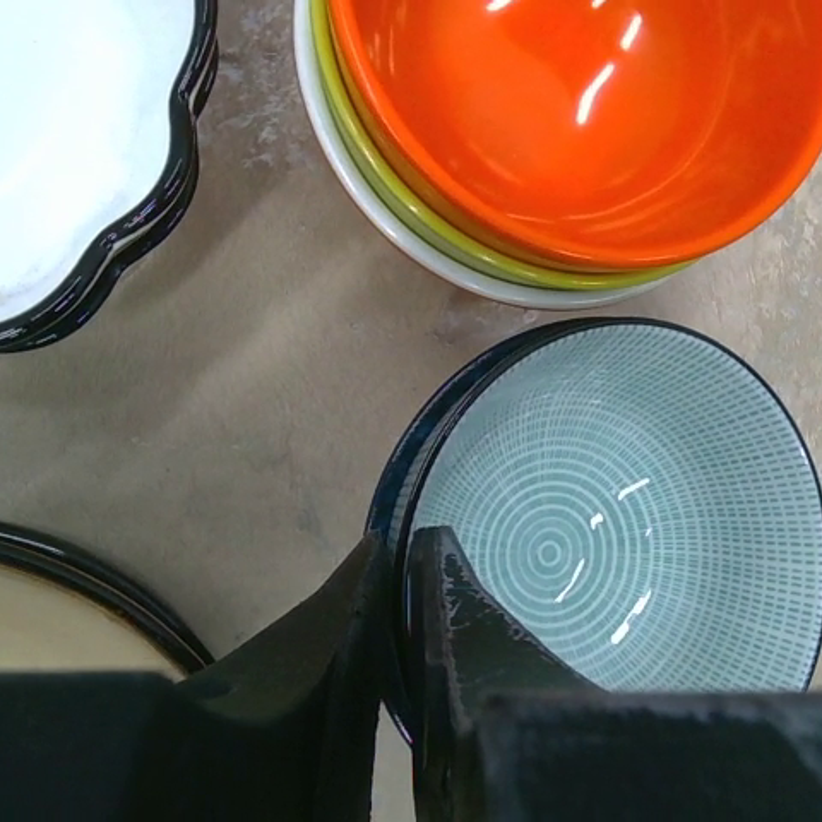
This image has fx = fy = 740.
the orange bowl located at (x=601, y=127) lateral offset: 2 inches to the right
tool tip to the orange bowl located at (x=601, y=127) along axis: 3 inches
